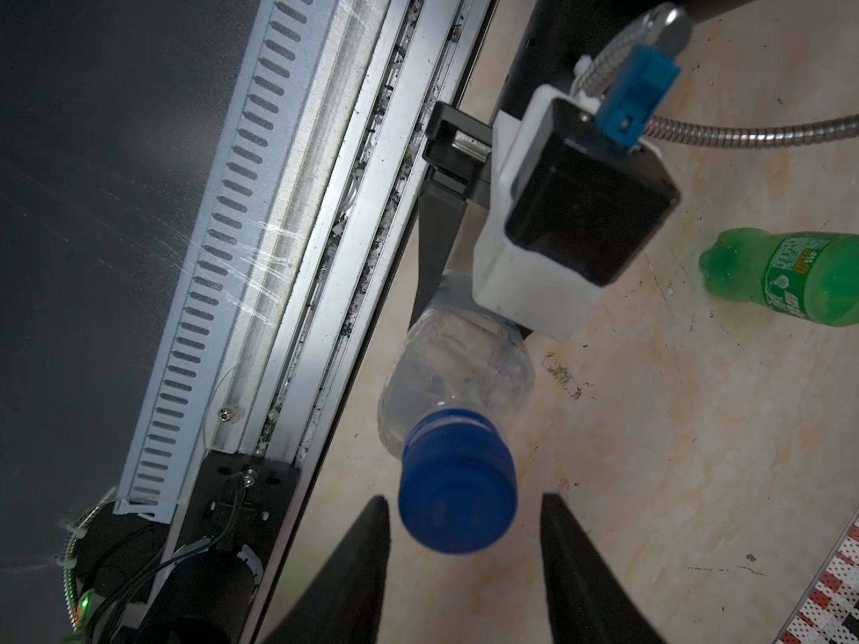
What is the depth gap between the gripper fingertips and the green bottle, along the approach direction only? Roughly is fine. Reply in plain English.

Estimated 170 millimetres.

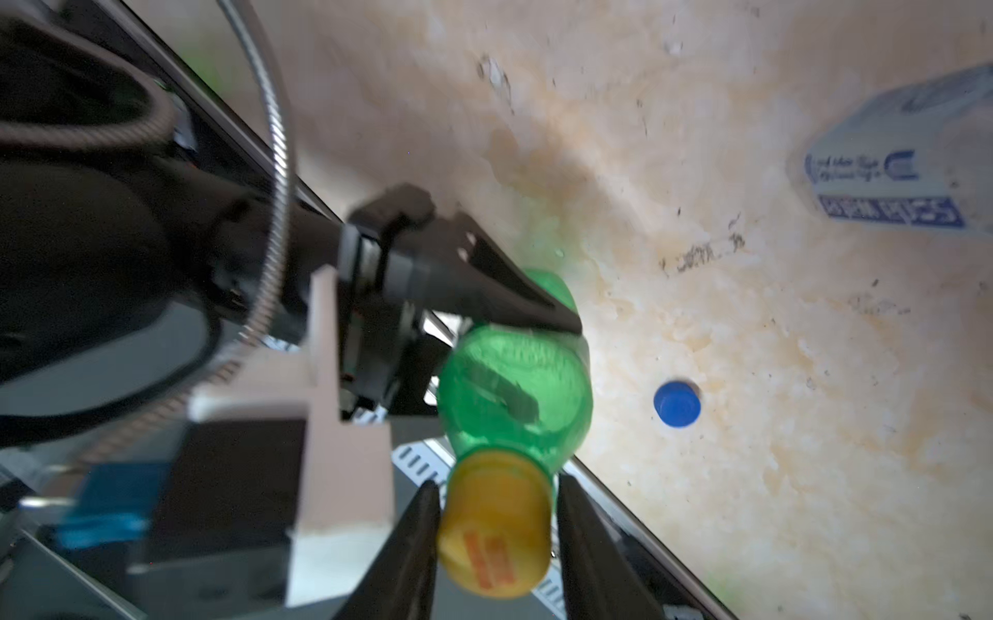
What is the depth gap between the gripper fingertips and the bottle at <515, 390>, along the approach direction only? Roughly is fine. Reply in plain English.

Estimated 37 millimetres.

